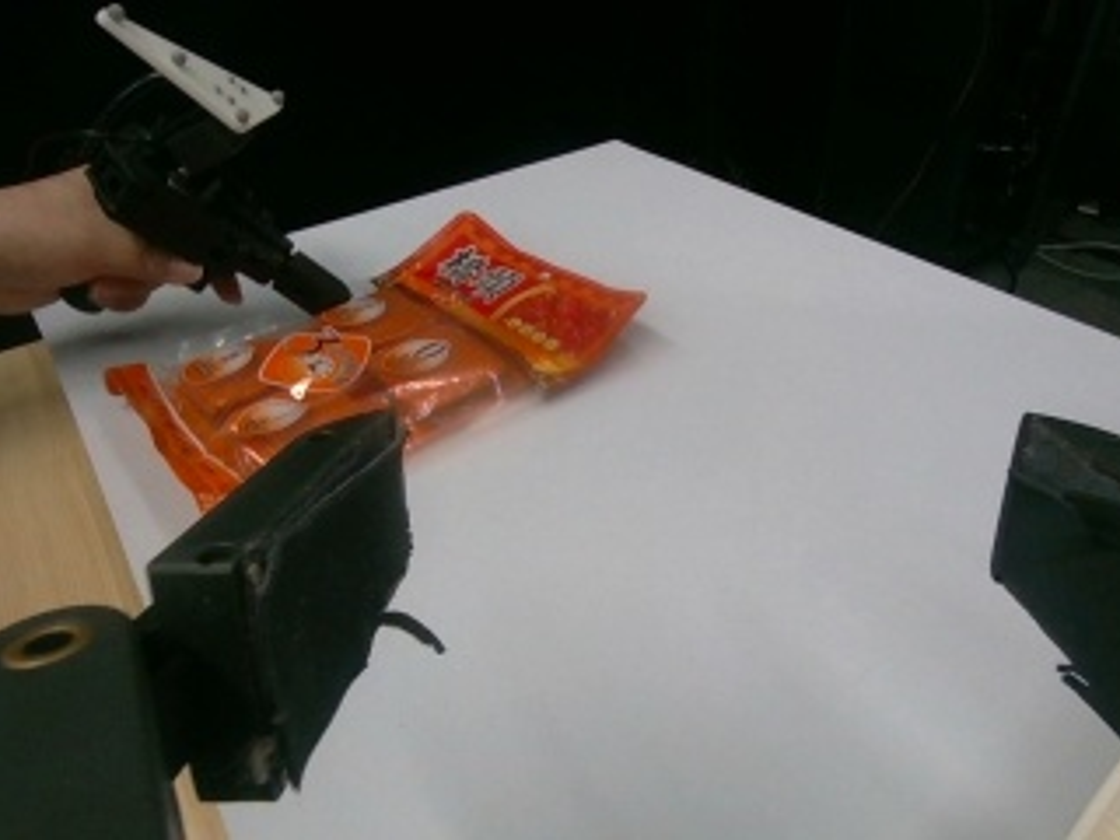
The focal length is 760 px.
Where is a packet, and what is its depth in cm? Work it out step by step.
Pixel: (481, 327)
Endpoints: (162, 452), (573, 273)
Size in the image = sqrt((573 - 162)^2 + (452 - 273)^2) = 448 px
Real size: about 23.9 cm
Depth = focal length * real size / size in the image = 760 * 23.9 / 448 = 40.5 cm
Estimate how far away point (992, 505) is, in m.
0.343
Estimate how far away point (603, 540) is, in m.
0.331
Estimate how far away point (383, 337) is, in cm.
43.5
